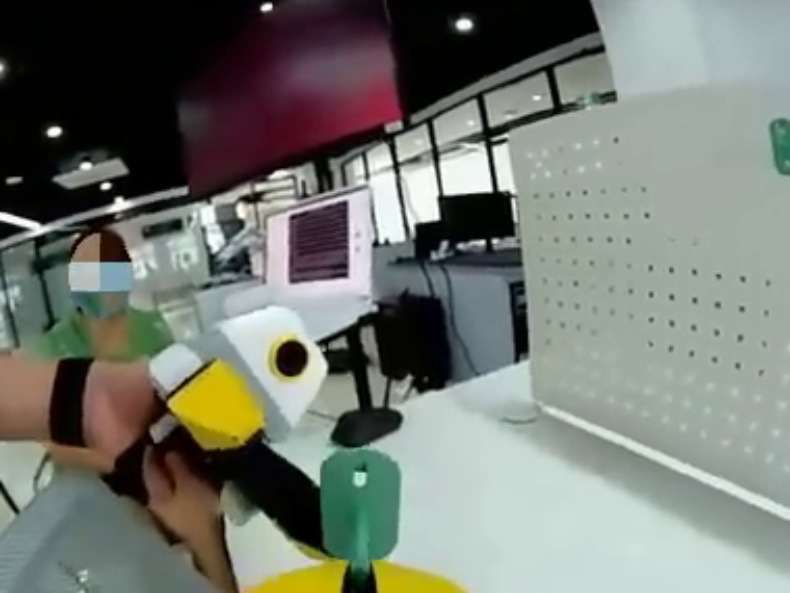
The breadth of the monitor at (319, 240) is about 0.210 m.
